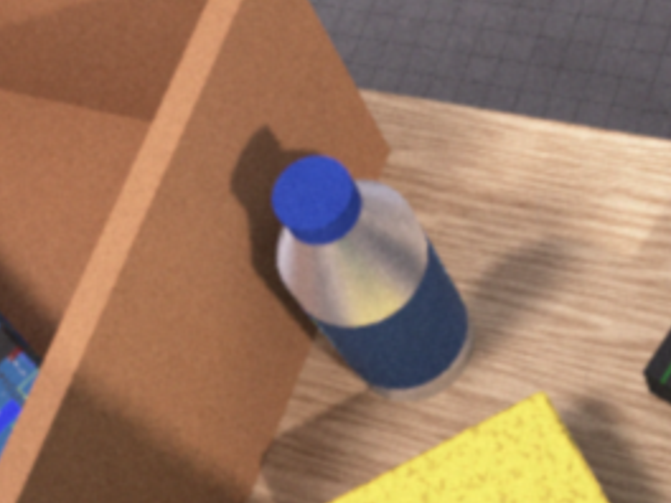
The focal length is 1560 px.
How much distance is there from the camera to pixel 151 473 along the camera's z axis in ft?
1.94

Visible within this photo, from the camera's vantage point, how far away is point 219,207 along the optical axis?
0.59 m

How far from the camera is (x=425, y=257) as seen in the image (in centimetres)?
60.0

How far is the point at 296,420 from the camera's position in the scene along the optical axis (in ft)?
2.25
